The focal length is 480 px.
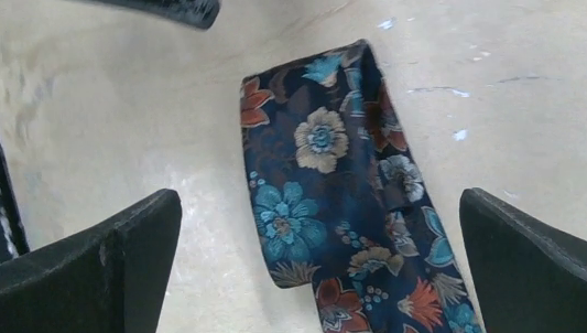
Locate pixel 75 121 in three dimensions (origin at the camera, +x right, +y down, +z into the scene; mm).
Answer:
(-123, -25, 277)

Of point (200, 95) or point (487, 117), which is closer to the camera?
point (487, 117)

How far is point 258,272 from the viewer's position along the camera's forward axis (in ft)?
0.784

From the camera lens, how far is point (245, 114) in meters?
0.202

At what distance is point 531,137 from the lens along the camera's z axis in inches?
8.81

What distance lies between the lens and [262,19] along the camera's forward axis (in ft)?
0.870

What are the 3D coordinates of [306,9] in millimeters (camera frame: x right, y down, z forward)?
(8, -87, 261)

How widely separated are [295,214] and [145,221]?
0.239ft

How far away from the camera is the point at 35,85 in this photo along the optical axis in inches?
11.31

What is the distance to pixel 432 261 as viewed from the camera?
0.712 feet

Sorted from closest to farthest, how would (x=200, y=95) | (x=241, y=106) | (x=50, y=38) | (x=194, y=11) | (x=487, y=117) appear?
(x=194, y=11)
(x=241, y=106)
(x=487, y=117)
(x=200, y=95)
(x=50, y=38)

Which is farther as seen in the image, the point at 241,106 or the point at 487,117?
the point at 487,117

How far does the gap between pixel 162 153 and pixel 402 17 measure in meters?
0.148

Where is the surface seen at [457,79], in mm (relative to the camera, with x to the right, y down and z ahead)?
(83, -44, 237)

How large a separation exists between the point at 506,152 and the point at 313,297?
0.116 meters

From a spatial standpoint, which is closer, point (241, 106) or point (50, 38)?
point (241, 106)

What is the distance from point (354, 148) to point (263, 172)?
1.48 inches

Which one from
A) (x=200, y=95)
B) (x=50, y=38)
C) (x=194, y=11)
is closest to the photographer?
(x=194, y=11)

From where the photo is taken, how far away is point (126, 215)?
4.74 inches

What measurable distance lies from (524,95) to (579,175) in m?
0.046

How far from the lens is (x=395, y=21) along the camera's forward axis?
249mm

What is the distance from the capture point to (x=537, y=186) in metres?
0.219

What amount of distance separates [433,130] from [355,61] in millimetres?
66
